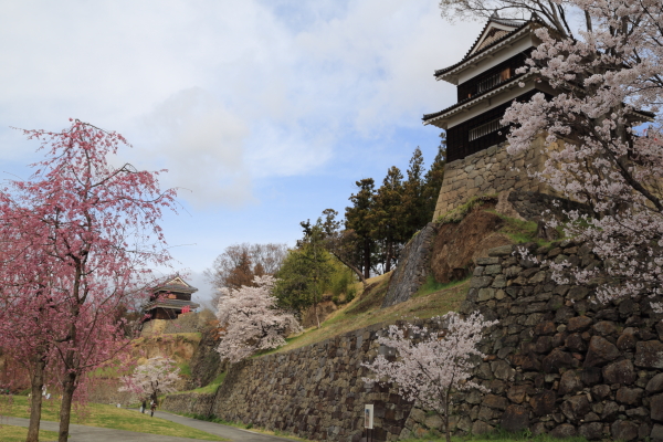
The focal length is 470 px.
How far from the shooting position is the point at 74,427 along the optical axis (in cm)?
1928

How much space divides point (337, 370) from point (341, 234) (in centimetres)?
2312

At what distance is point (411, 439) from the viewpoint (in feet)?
41.7

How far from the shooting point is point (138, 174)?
10.1 m

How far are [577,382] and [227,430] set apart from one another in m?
20.3

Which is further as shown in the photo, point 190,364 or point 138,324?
point 190,364

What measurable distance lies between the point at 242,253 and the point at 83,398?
1935 inches

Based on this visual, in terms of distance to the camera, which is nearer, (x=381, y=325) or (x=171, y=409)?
(x=381, y=325)

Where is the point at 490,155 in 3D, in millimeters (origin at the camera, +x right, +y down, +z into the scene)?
(8108, -3362, 24078)

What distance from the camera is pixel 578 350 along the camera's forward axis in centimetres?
1038

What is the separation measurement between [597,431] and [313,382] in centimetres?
1344

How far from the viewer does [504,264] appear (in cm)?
1322

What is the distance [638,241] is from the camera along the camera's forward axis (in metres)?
9.39

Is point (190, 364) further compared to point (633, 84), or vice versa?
point (190, 364)

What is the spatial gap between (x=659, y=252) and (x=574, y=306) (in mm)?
2269

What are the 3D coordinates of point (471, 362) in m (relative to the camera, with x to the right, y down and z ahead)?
(3.63, 3.69, 12.23)

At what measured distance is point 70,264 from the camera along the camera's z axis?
30.2ft

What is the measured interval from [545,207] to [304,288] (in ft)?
68.4

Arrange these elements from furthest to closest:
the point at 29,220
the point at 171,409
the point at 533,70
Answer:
the point at 171,409 > the point at 533,70 > the point at 29,220

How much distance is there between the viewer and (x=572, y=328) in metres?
10.6

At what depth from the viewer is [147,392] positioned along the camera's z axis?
44.3 metres

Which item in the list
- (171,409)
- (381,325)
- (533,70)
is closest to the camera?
(533,70)

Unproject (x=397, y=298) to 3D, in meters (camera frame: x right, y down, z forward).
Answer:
(3.46, 4.09, 24.75)
